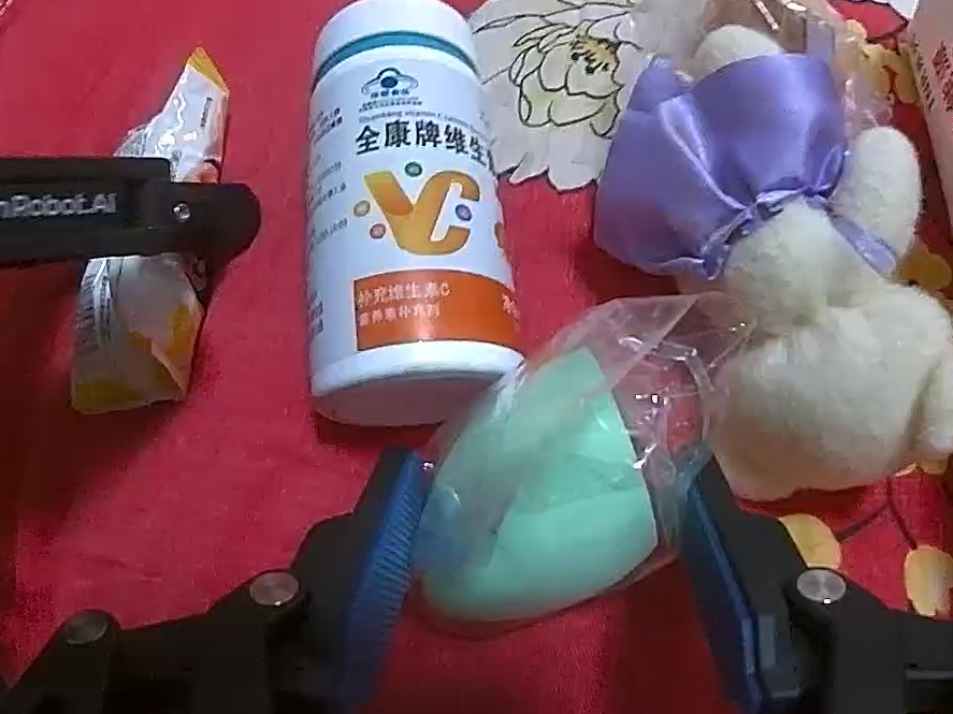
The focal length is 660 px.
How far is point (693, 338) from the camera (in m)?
0.113
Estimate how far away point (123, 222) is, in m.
0.111
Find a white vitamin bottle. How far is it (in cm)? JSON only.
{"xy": [409, 288], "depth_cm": 13.0}
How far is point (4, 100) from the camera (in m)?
0.241
